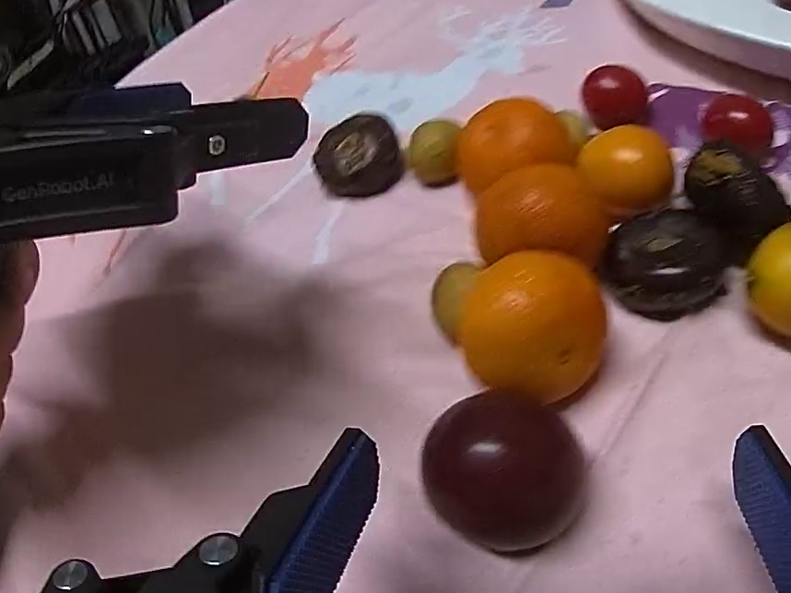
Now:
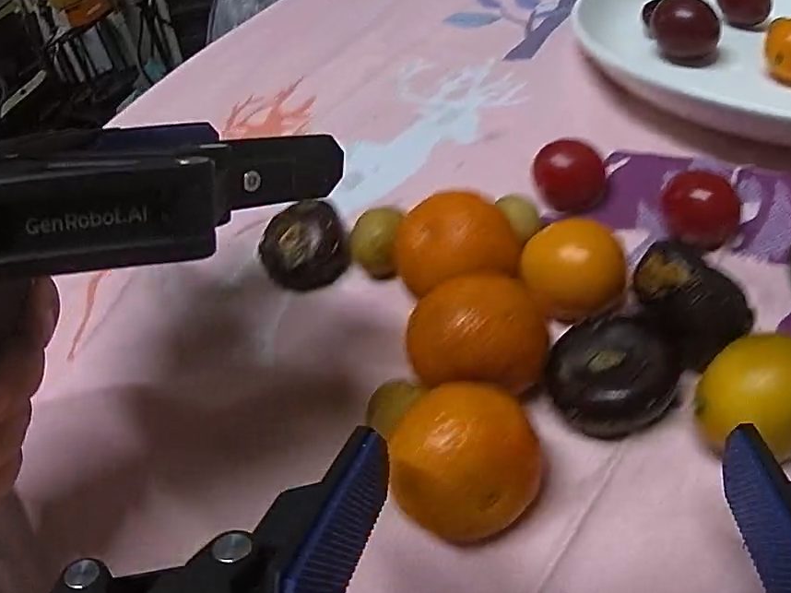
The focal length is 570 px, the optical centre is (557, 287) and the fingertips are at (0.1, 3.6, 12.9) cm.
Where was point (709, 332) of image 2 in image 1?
[755, 223]
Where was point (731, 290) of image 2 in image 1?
[773, 188]
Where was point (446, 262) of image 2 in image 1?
[511, 155]
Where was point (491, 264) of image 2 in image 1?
[553, 158]
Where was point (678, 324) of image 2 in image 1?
[728, 213]
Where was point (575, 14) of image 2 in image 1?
out of view
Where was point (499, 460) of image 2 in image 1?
[573, 315]
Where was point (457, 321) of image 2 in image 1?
[528, 199]
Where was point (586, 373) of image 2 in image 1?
[645, 252]
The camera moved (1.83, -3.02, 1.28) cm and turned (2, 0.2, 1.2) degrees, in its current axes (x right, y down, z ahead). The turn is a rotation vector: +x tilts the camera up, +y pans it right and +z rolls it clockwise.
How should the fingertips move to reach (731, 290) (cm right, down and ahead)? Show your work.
Same point in image 1: (773, 188)
Lens distortion: too large to triangulate
Depth: about 16.6 cm
Right of the camera = (x - centre x) * depth / focal length = (731 - 557) * 16.6 / 570 = 5.1 cm
Down from the camera = (y - centre y) * depth / focal length = (290 - 287) * 16.6 / 570 = 0.1 cm
Offset = (right, down, depth) - fingertips = (5.1, 0.1, 16.6) - (0.1, 3.6, 12.9) = (5.0, -3.5, 3.7) cm
Between the fingers? no
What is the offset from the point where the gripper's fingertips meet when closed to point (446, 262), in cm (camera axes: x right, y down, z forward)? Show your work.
Same point in image 1: (511, 155)
Lens distortion: small
With the camera's turn undone = (511, 155) rotated by (-2, -0.2, -1.2) degrees = (507, 177)
Shift in y = 177 - 262 = -85 px
Pixels from centre = 177 - 287 = -110 px
Depth = (focal length * move down - pixels from centre * move ahead) / shift = (570 * (-3.02) - (-110) * 1.28) / (-85) = (-1721.4 - (-140.8)) / (-85) = -1580.6 / (-85) = 18.6 cm
Right of the camera = (x - centre x) * depth / focal length = (446 - 557) * 18.6 / 570 = -3.6 cm
Down from the camera = (y - centre y) * depth / focal length = (262 - 287) * 18.6 / 570 = -0.8 cm
Offset = (right, down, depth) - fingertips = (-3.6, -0.8, 18.6) - (0.1, 3.6, 12.9) = (-3.7, -4.4, 5.7) cm
Between the fingers? no
